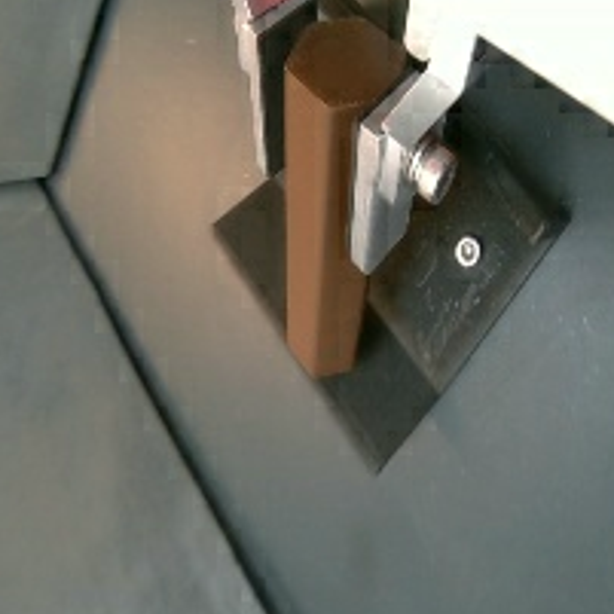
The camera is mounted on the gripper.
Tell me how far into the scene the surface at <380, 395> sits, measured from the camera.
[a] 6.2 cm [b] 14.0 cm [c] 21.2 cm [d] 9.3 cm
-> c
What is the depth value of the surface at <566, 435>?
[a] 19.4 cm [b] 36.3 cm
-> a
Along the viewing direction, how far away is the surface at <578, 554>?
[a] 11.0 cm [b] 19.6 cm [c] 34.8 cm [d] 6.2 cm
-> b
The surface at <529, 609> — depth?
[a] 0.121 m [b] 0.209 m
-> b
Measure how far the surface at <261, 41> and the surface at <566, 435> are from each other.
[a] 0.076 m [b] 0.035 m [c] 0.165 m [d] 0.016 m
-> c
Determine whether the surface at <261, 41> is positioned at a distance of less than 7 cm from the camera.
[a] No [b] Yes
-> a
